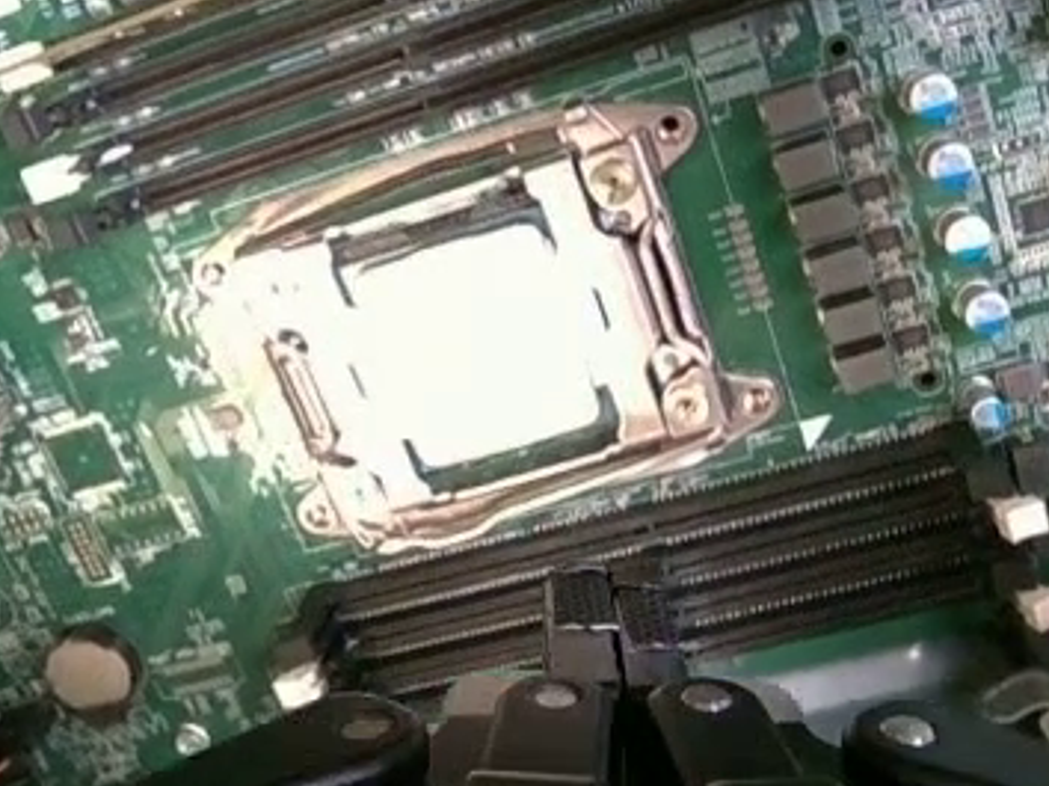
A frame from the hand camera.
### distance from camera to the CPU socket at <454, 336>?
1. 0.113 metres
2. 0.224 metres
2

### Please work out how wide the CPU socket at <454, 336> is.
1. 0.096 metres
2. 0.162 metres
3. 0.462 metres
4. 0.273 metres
1

